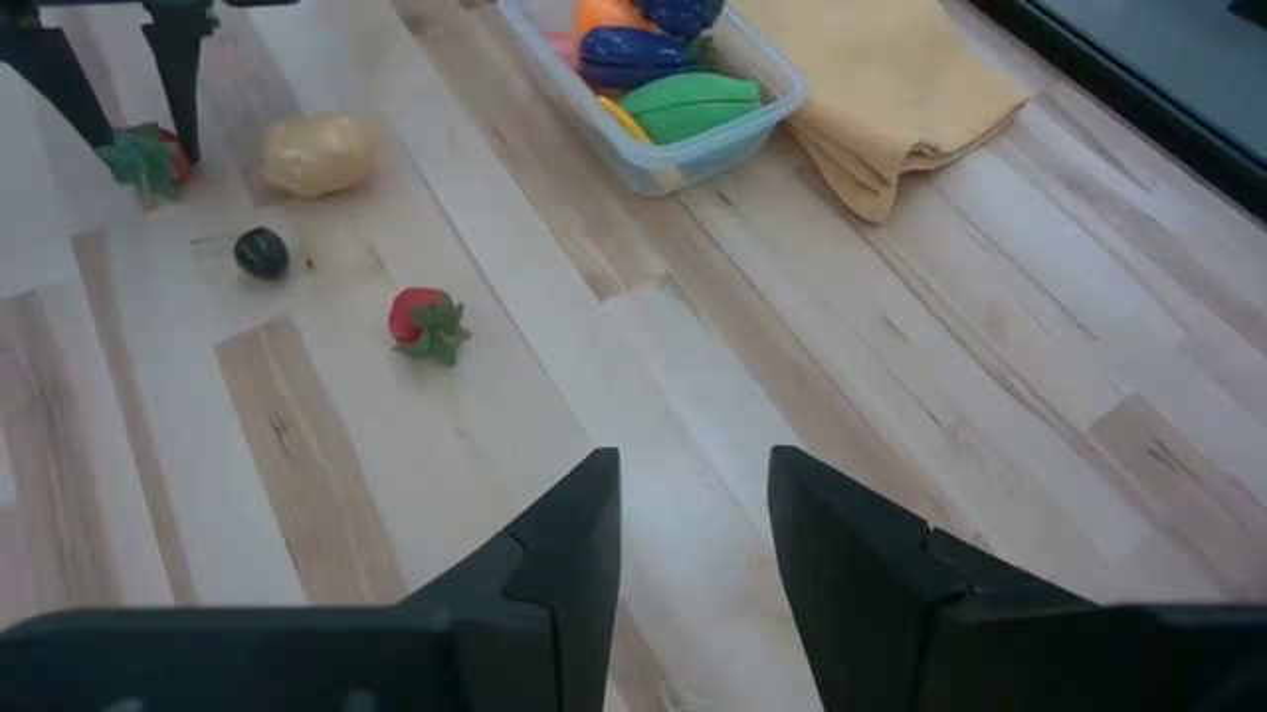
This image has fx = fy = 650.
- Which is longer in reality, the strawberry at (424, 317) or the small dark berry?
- The strawberry
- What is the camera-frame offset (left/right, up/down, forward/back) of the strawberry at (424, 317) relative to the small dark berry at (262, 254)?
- Right 8.9 cm, down 3.3 cm and back 2.2 cm
